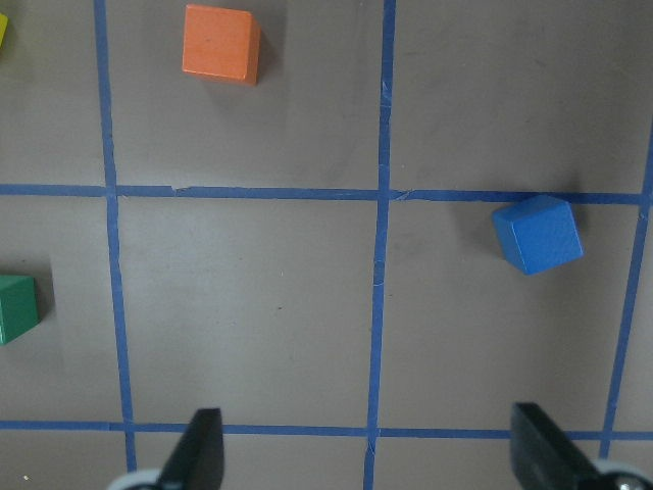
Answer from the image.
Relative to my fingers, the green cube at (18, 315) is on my left.
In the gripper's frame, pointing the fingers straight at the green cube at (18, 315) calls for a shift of 0.290 metres left and 0.035 metres down.
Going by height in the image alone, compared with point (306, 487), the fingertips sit higher.
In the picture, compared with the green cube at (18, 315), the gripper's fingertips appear lower.
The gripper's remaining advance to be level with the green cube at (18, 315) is 0.260 metres.
